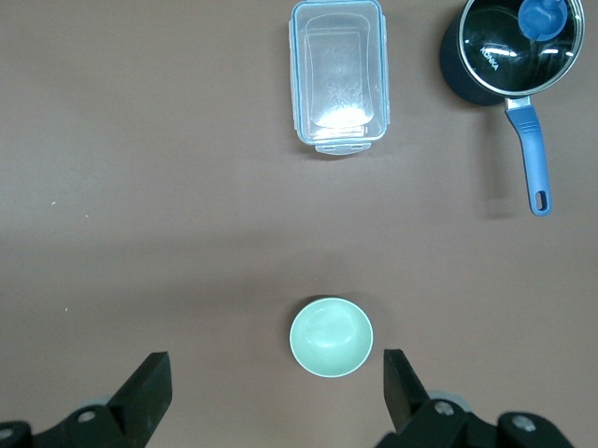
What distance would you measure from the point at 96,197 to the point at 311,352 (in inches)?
17.63

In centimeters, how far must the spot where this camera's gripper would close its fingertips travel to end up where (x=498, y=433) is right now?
9.3

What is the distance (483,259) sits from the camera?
24.23 inches

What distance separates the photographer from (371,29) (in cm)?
51.6

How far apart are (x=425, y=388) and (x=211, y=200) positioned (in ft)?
1.653

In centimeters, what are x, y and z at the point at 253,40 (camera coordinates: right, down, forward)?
(-7.6, -29.5, 57.3)

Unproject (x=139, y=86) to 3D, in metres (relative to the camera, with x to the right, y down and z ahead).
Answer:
(-0.262, -0.226, 0.582)

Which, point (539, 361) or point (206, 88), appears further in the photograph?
point (539, 361)

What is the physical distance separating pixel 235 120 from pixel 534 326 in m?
0.624

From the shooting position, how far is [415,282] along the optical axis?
0.623 m

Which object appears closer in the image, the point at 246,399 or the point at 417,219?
the point at 417,219

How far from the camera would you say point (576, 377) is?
64.0 centimetres

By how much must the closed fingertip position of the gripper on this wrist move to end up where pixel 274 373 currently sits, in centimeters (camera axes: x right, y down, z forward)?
(-3.8, 20.6, 48.1)

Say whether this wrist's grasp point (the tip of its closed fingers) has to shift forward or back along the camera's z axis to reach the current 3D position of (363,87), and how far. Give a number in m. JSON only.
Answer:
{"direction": "forward", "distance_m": 0.368}

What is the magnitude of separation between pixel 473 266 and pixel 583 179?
0.230 metres

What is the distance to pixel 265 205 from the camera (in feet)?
1.988

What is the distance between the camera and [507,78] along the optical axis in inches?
20.31

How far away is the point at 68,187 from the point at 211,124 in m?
0.265

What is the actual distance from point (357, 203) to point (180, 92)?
34.1 centimetres

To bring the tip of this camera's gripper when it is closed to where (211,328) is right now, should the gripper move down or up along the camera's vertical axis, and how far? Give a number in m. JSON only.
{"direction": "down", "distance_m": 0.120}

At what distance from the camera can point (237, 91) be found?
1.912ft

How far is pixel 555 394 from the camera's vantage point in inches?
25.35

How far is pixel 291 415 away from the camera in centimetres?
65.3

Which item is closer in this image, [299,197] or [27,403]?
[299,197]

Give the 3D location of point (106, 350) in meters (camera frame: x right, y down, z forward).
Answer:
(-0.347, 0.223, 0.638)
